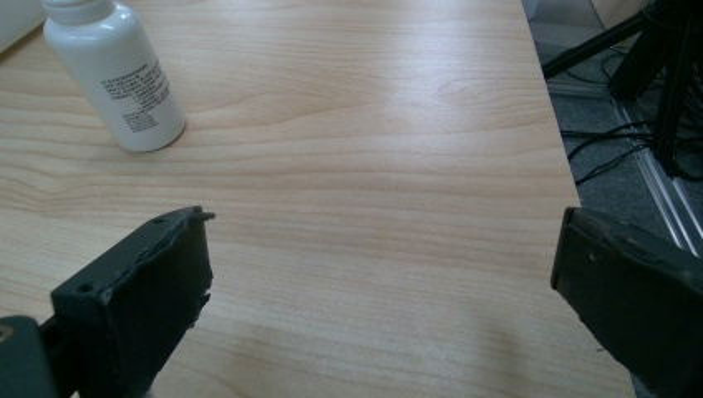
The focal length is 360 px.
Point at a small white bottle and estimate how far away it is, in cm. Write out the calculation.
Position in the image: (93, 32)
Opposite edges: (81, 88), (148, 42)
Size in pixels = √((148 - 81)² + (88 - 42)²) = 81 px
Real size ≈ 2.9 cm
Distance from the camera = focal length × real size / size in pixels = 360 × 2.9 / 81 = 12.9 cm
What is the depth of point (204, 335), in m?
0.11
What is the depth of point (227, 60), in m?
0.20
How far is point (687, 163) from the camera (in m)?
0.93
